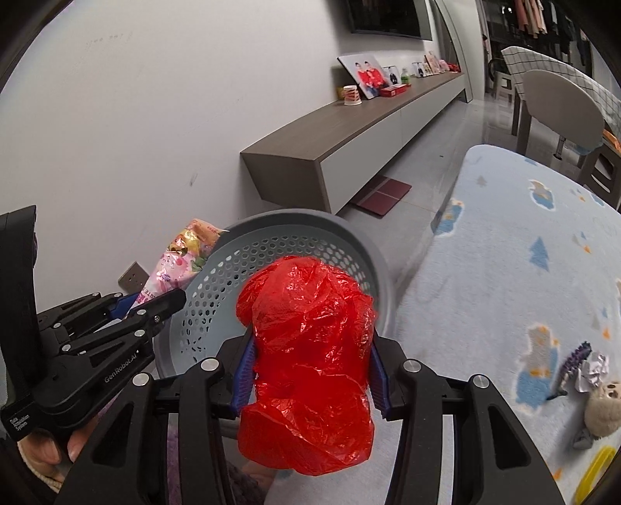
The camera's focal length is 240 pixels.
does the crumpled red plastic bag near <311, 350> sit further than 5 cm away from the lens Yes
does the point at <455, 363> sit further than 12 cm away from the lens Yes
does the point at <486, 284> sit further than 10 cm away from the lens Yes
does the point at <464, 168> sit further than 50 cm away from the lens No
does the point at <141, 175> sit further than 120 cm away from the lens No
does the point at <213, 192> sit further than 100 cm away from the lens No
